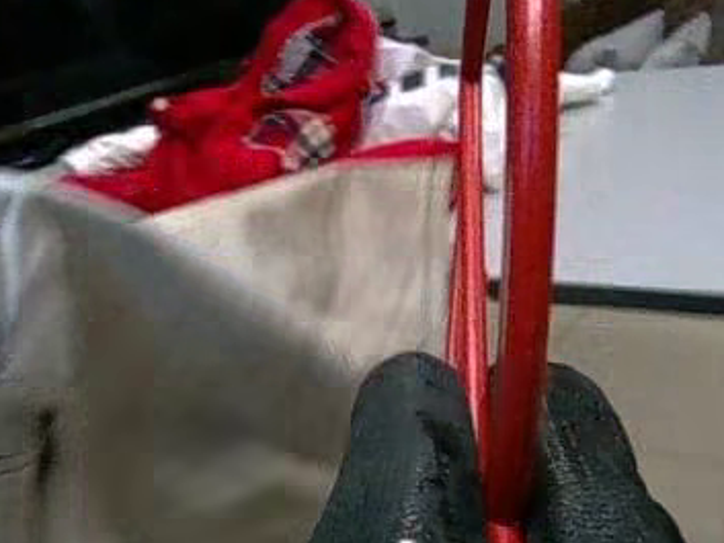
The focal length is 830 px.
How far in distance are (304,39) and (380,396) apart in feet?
2.61

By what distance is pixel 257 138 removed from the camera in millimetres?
755

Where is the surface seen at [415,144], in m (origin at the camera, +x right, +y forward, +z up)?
(0.043, 0.681, 0.101)

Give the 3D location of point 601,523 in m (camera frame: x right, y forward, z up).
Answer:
(0.019, 0.063, -0.020)

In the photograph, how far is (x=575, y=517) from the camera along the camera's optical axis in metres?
0.06

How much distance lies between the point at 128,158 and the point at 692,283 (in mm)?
592

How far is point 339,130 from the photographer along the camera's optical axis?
0.80 meters

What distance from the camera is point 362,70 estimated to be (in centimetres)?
81.0

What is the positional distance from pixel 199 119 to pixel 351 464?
72.3 centimetres

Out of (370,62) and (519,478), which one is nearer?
(519,478)

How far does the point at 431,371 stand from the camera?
0.262ft

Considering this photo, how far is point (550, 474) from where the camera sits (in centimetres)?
6.9

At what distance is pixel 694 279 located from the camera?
0.46 metres

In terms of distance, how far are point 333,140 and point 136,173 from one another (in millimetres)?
198

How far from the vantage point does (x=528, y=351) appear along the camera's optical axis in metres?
0.07

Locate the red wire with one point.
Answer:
(524, 171)
